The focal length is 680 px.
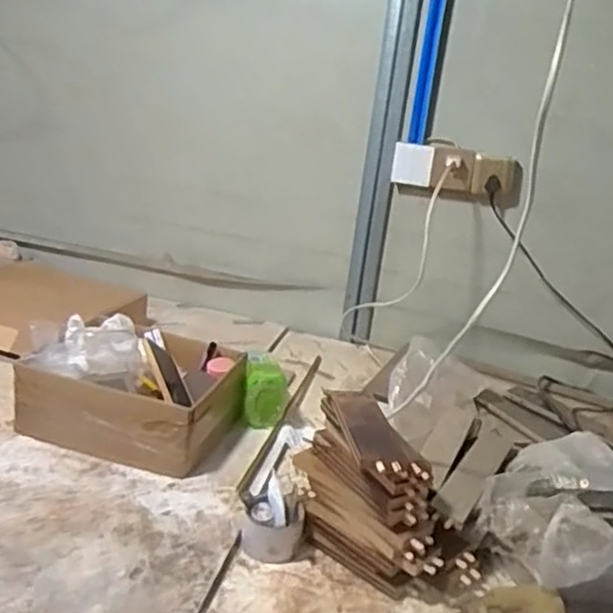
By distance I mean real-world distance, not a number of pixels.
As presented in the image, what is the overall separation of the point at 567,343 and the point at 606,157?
17.32 inches

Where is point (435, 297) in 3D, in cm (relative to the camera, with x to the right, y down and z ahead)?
(32.7, -2.2, 171.3)

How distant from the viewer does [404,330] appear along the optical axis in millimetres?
1769

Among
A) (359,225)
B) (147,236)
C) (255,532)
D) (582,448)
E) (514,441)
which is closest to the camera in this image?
(255,532)

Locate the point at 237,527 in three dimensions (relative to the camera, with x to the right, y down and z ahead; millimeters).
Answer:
(-99, 319, 995)

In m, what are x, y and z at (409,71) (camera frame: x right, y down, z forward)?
(0.231, -0.528, 1.513)

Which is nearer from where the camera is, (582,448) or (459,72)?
(582,448)

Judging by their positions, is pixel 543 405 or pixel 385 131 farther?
pixel 385 131

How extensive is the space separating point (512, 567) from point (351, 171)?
1018 mm

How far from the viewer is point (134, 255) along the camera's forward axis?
196.5 centimetres

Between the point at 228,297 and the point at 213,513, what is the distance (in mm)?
923

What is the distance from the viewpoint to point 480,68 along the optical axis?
1.42 meters

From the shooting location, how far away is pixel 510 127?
145.2 cm

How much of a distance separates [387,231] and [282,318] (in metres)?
0.38

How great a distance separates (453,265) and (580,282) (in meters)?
0.30

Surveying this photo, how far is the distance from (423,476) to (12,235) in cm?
162.5

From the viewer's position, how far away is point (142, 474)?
1.09 meters

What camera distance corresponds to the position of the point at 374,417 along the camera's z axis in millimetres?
936

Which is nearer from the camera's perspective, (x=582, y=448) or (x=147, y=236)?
(x=582, y=448)

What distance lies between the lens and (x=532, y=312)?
5.331ft

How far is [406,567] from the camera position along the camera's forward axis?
0.89m

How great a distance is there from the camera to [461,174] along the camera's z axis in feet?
5.00

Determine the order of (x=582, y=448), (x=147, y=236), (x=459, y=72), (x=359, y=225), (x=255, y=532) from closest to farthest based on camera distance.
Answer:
1. (x=255, y=532)
2. (x=582, y=448)
3. (x=459, y=72)
4. (x=359, y=225)
5. (x=147, y=236)
